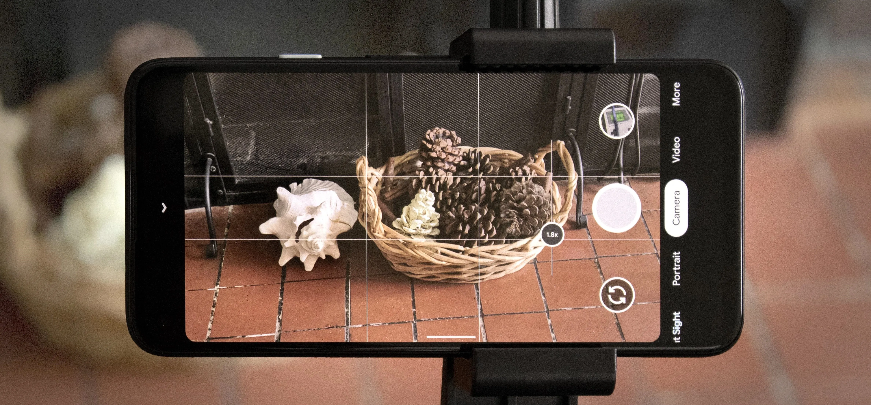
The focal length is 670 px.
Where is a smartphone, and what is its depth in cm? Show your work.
Pixel: (430, 209)
Endpoints: (130, 204), (739, 209)
Apparent size = sqrt((739 - 130)**2 + (209 - 204)**2) = 609 px
True size ~ 15.1 cm
Depth = focal length * true size / apparent size = 670 * 15.1 / 609 = 16.6 cm
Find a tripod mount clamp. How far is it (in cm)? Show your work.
Pixel: (537, 372)
Endpoints: (454, 372), (616, 370)
Apparent size = sqrt((616 - 454)**2 + (372 - 370)**2) = 162 px
True size ~ 3.9 cm
Depth = focal length * true size / apparent size = 670 * 3.9 / 162 = 16.1 cm
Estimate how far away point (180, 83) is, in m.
0.165
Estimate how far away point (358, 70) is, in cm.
16.5
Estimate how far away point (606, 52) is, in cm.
16.0
